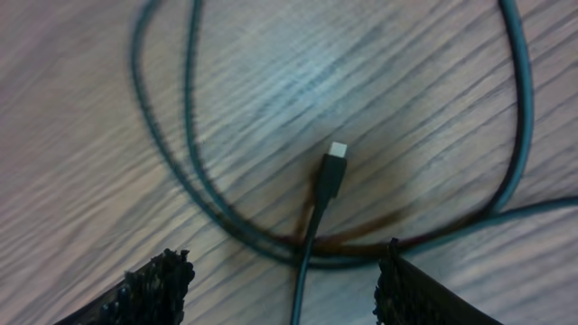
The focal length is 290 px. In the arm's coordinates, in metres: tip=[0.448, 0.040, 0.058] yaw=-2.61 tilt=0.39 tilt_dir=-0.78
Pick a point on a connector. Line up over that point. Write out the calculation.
Connector: at (334, 162)
Where the gripper would land: (299, 220)
Offset right in the picture ≈ 0.017 m
Offset up in the picture ≈ 0.032 m
Picture right, in the arm's axes = (cos(yaw), sin(yaw)) = (cos(-2.61), sin(-2.61)) = (-0.862, -0.507)
Picture up, in the arm's axes = (-sin(yaw), cos(yaw)) = (0.507, -0.862)
Move = offset right × picture right + offset up × picture up = 0.017 × (-0.862, -0.507) + 0.032 × (0.507, -0.862) = (0.002, -0.036) m
Goal = tip + move = (0.448, 0.040) + (0.002, -0.036) = (0.450, 0.004) m
Length of the move = √(0.002² + (-0.036)²) = 0.036 m
Already lined up (within 0.02 m)? 0.036 ≥ 0.02, so no
